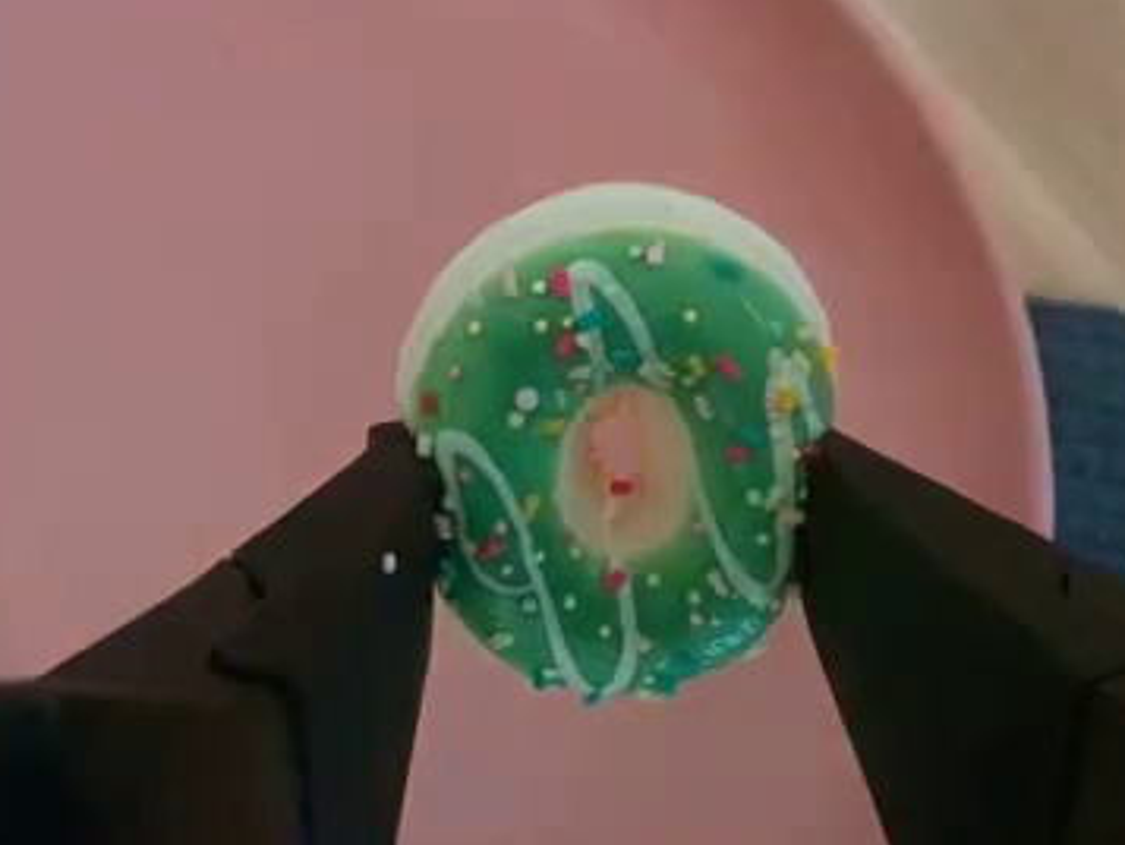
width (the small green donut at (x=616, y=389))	0.040 meters
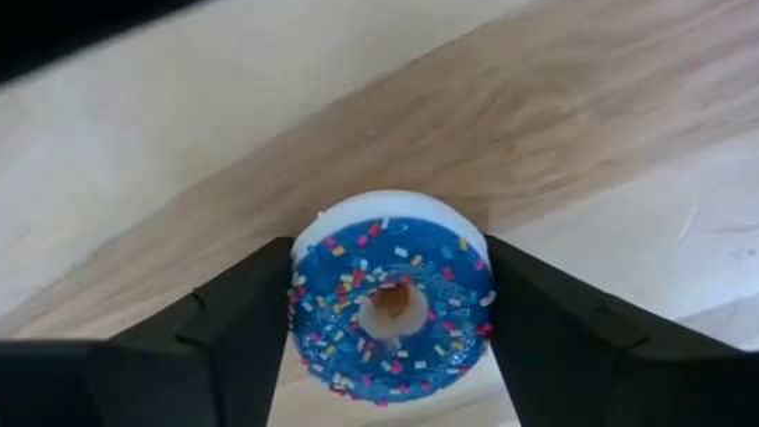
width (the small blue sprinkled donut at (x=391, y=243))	0.043 meters
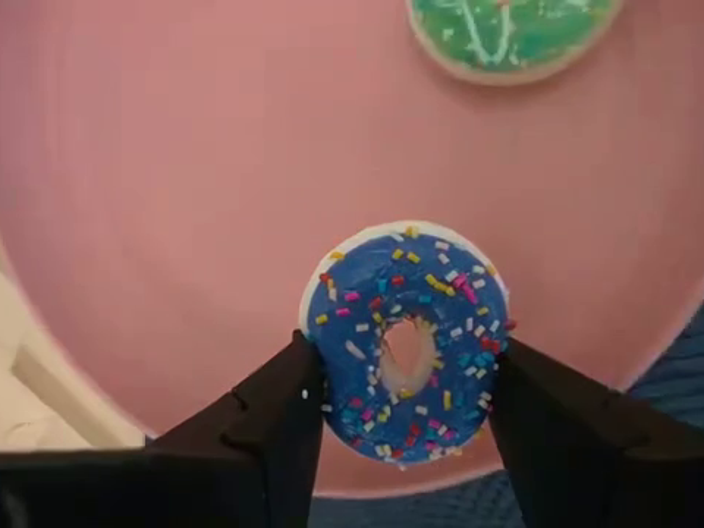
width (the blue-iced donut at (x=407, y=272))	0.036 meters
